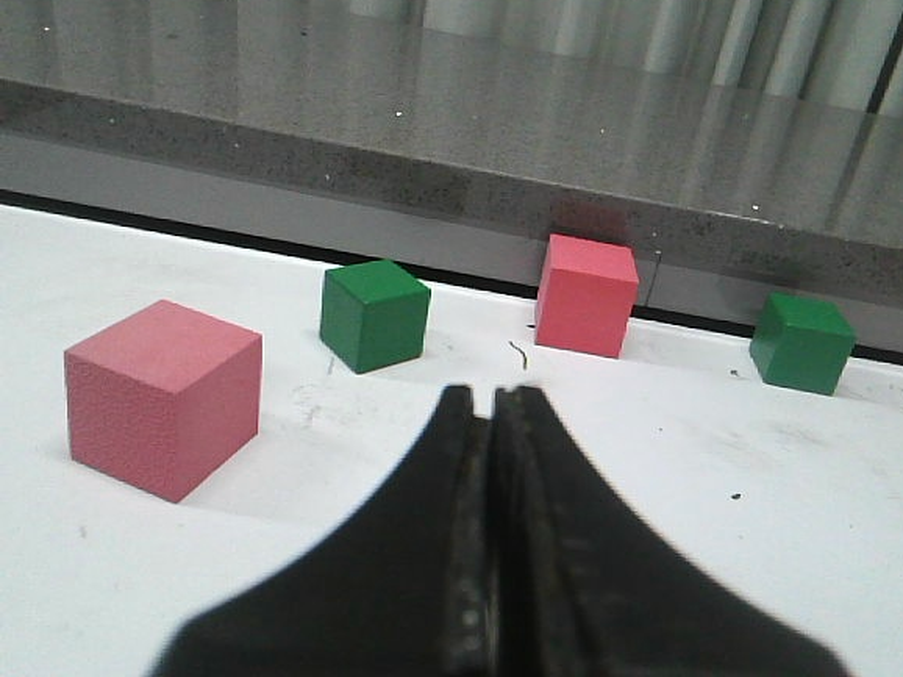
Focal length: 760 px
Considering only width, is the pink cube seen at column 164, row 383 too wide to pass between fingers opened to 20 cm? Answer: nope
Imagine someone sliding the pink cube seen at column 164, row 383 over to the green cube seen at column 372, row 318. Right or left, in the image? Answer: right
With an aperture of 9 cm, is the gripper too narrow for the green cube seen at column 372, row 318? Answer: nope
